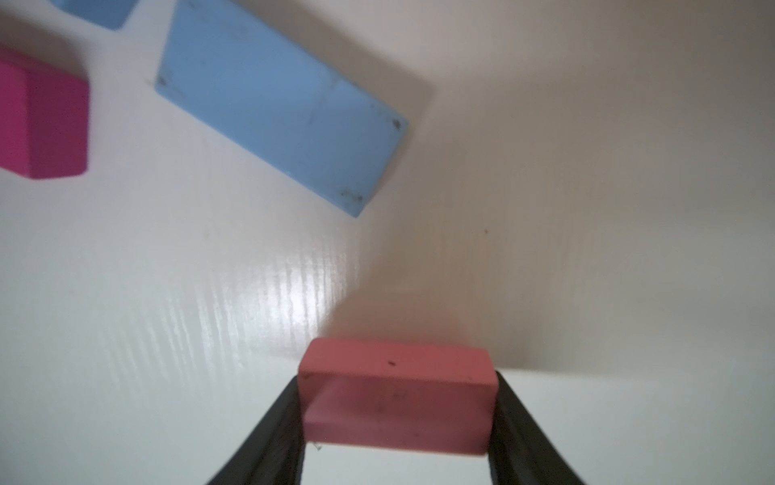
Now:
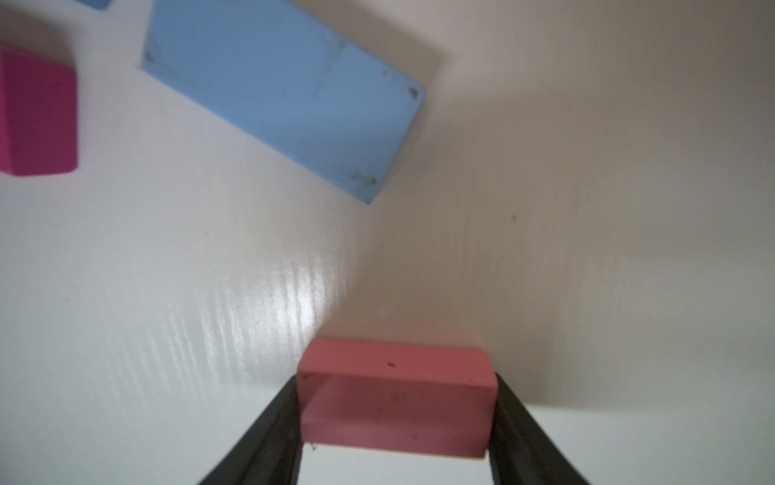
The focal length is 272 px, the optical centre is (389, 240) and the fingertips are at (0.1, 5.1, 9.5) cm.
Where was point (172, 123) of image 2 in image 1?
[178, 136]
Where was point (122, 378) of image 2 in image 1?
[122, 366]
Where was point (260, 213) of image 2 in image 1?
[258, 219]
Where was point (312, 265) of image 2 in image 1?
[304, 267]
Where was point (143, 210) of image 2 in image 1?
[147, 212]
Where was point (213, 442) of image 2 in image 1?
[207, 427]
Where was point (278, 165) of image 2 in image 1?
[275, 177]
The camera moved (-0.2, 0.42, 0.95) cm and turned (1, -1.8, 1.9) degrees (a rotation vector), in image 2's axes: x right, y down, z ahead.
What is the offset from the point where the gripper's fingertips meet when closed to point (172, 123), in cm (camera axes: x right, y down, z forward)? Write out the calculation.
Same point in image 1: (178, 136)
Lens distortion: small
With the camera's turn undone = (178, 136) rotated by (-1, 1.8, -1.9) degrees = (189, 150)
Parallax in y = 150 − 123 = 27 px
Pixels from centre = 150 − 240 = -90 px
Depth = (focal length × move down − pixels from centre × move ahead) / parallax = (272 × 0.42 − (-90) × 0.95) / 27 = (114.24 − (-85.5)) / 27 = 199.74 / 27 = 7.4 cm
Right of the camera ≈ -5.9 cm
Down from the camera ≈ -3.0 cm
From the fingertips = (right, down, depth) − fingertips = (-5.9, -3.0, 7.4) − (0.1, 5.1, 9.5) = (-6.0, -8.1, -2.1) cm
Is that point where the fingertips would close? no
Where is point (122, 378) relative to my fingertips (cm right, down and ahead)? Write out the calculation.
Same point in image 1: (122, 366)
Lens distortion: small
With the camera's turn undone = (122, 366) rotated by (-1, 1.8, -1.9) degrees = (140, 376)
Parallax in x = 140 − 122 = 18 px
Pixels from centre = 140 − 389 = -249 px
Depth = (focal length × move right − pixels from centre × move ahead) / parallax = (272 × (-0.2) − (-249) × 0.95) / 18 = (-54.4 − (-236.55)) / 18 = 182.15 / 18 = 10.1 cm
Right of the camera ≈ -10.0 cm
Down from the camera ≈ 4.9 cm
From the fingertips = (right, down, depth) − fingertips = (-10.0, 4.9, 10.1) − (0.1, 5.1, 9.5) = (-10.1, -0.2, 0.6) cm
Is that point where the fingertips would close? no
